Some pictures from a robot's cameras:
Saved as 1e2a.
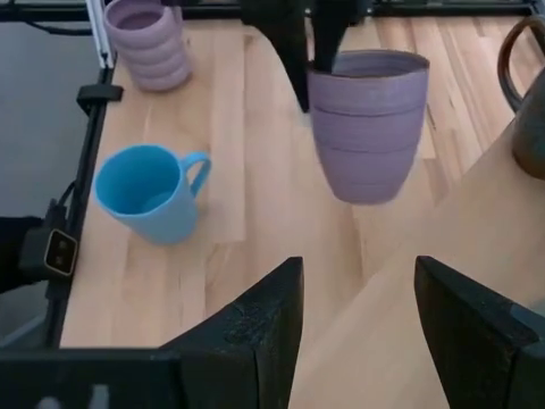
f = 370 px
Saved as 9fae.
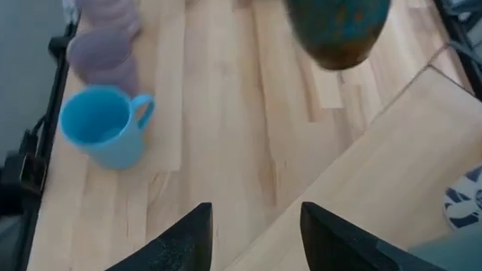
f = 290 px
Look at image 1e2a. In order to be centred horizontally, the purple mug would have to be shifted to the left.
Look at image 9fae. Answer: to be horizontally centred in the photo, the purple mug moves right.
